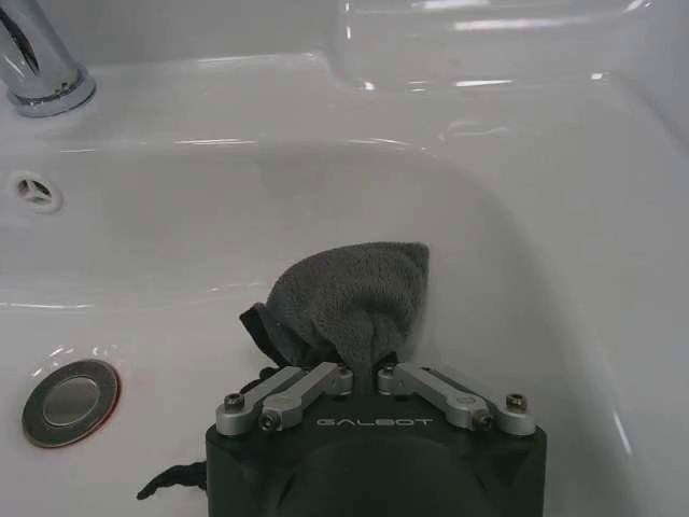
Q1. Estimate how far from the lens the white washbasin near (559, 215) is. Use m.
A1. The camera is separated from the white washbasin near (559, 215) by 0.18 meters.

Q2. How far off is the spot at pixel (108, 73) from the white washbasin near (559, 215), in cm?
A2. distance from the white washbasin near (559, 215) to the spot at pixel (108, 73) is roughly 30 centimeters

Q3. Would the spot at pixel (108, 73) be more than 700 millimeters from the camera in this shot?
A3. no

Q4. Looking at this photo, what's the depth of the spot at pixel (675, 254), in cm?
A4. The depth of the spot at pixel (675, 254) is 16 centimeters.

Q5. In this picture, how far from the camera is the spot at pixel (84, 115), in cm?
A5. The camera sees the spot at pixel (84, 115) at a depth of 26 centimeters.

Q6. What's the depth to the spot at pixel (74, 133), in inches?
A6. The estimated depth of the spot at pixel (74, 133) from the camera is 10 inches.

